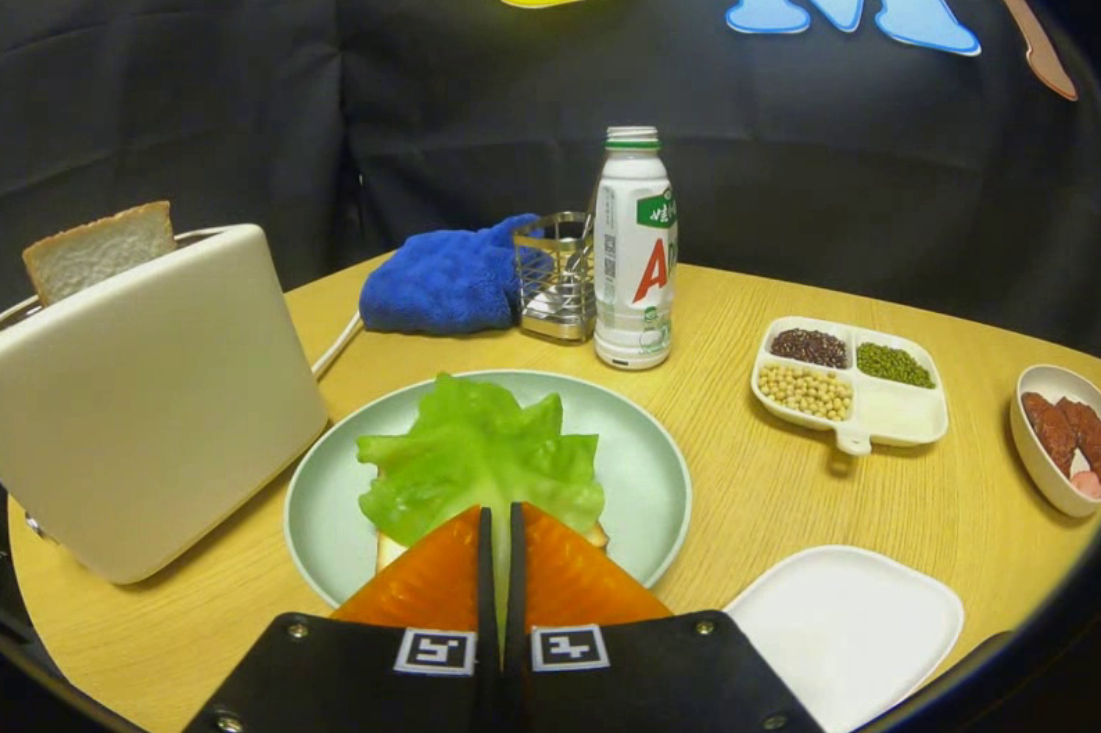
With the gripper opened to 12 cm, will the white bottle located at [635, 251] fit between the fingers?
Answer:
Yes
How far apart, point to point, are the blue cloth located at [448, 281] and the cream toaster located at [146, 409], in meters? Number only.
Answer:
0.292
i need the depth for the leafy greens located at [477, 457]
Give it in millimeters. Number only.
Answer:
167
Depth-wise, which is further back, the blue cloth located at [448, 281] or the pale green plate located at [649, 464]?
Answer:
blue cloth
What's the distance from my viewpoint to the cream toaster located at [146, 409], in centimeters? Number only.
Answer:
16.0
